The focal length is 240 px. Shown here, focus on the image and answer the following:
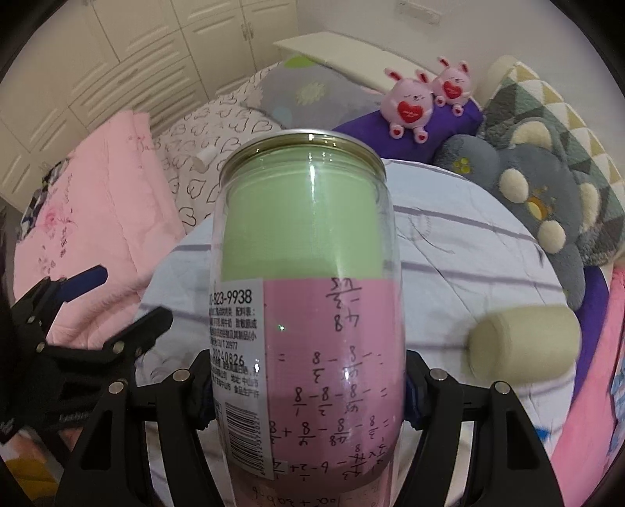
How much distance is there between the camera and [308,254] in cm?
7.0

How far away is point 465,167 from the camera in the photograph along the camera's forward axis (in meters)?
0.501

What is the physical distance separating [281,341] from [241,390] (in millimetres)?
22

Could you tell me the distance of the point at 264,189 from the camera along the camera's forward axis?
0.248 ft

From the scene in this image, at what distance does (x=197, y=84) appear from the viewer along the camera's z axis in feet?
3.604

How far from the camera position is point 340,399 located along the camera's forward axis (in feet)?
0.202

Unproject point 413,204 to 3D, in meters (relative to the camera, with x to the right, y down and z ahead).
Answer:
(0.107, -0.063, 0.223)

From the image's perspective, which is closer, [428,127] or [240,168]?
[240,168]

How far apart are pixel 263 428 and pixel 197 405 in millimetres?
25

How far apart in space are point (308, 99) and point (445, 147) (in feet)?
1.692

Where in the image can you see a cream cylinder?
[524,343]

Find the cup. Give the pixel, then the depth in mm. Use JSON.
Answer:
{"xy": [309, 296], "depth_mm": 66}

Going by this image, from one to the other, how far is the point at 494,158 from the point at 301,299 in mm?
716

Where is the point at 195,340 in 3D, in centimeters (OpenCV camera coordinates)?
(-9.9, 6.5, 19.2)

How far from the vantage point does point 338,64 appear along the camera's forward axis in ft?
2.426

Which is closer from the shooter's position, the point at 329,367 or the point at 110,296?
the point at 329,367

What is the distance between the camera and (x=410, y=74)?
0.698 meters

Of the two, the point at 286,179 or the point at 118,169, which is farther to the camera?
the point at 118,169

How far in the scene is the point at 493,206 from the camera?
0.719ft
